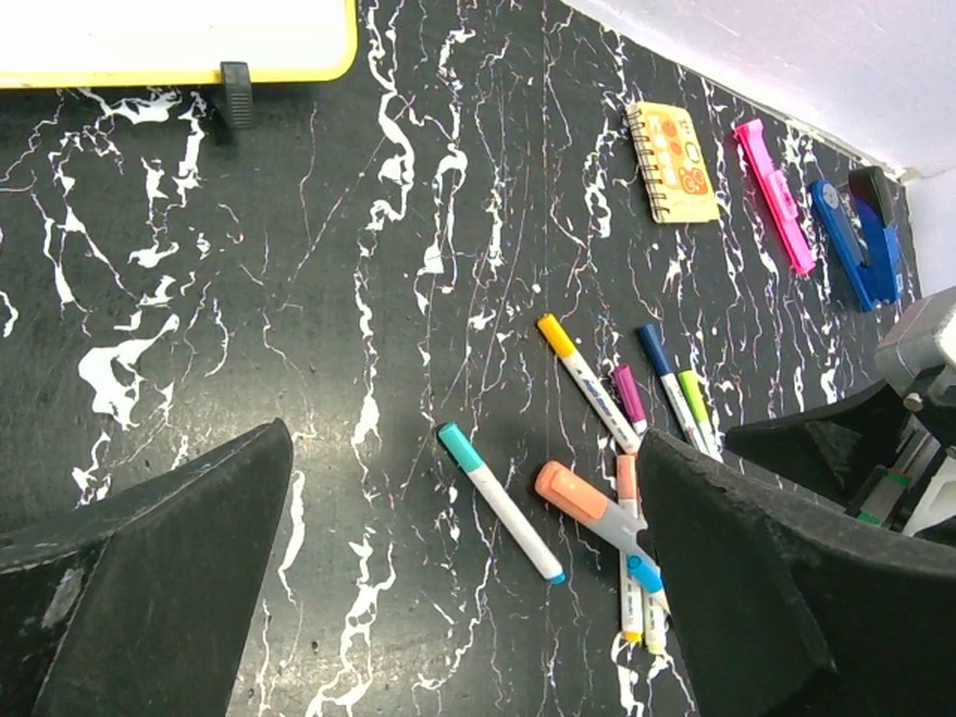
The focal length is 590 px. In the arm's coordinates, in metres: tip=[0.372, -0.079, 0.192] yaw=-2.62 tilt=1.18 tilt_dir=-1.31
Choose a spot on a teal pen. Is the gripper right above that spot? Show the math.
Teal pen: at (499, 501)
Where the gripper would land: (280, 466)
Gap right in the picture ≈ 0.128 m
Gap up in the picture ≈ -0.017 m
Picture right, in the arm's axes = (cos(yaw), sin(yaw)) = (cos(-2.62), sin(-2.62)) = (-0.867, -0.498)
Picture up, in the arm's axes = (-sin(yaw), cos(yaw)) = (0.498, -0.867)
Move = gap right * picture right + gap up * picture up = 0.128 * (-0.867, -0.498) + (-0.017) * (0.498, -0.867) = (-0.119, -0.049) m
Goal = tip + move = (0.372, -0.079) + (-0.119, -0.049) = (0.253, -0.128) m
Length of the move = sqrt((-0.119)^2 + (-0.049)^2) = 0.129 m
Lined up (within 0.02 m)? 0.129 >= 0.02, so no
